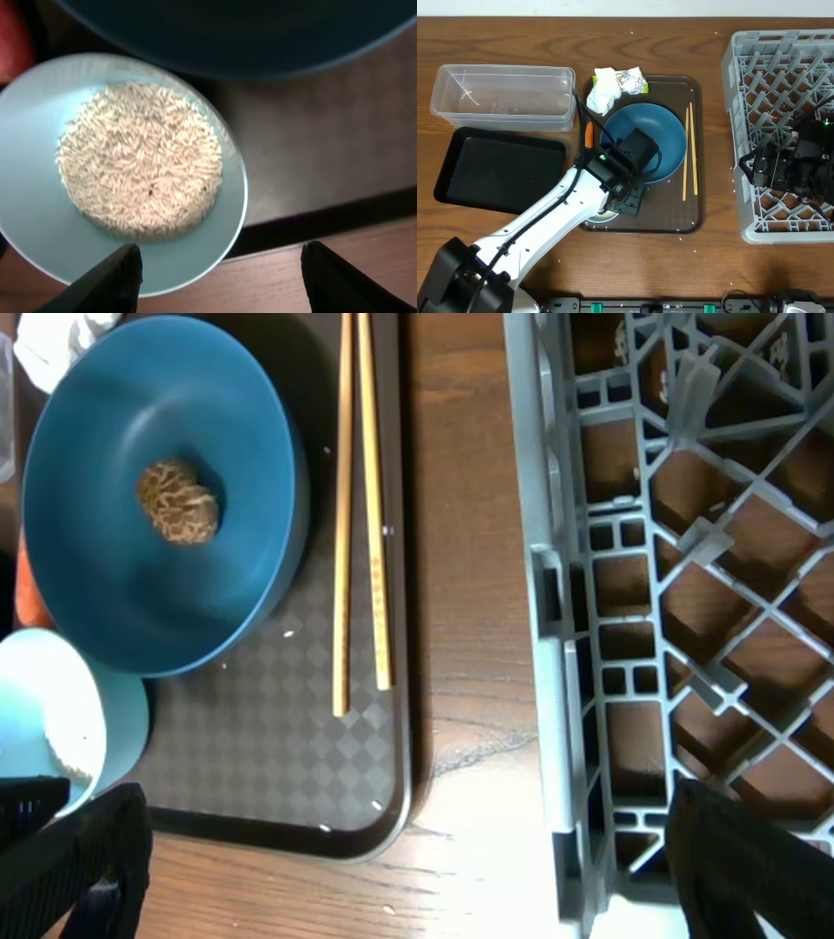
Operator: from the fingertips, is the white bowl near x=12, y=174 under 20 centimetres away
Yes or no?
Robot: Yes
